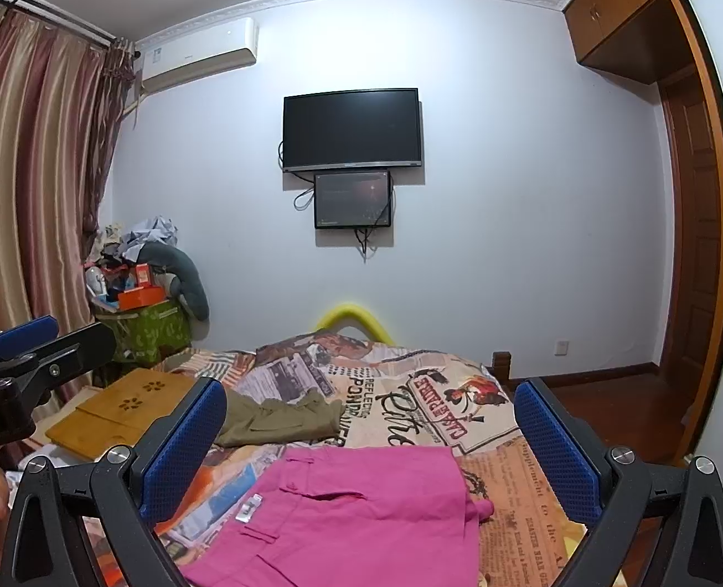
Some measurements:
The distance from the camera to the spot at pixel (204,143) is 6 ft.
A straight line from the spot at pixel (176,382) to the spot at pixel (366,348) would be 2 ft long.
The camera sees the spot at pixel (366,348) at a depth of 4 ft.
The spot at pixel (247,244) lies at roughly 6 ft from the camera.
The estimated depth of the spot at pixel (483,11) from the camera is 5 ft.
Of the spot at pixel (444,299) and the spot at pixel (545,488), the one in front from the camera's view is the spot at pixel (545,488).
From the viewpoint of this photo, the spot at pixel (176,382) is 3 ft away.
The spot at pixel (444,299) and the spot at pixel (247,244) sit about 4 ft from each other.
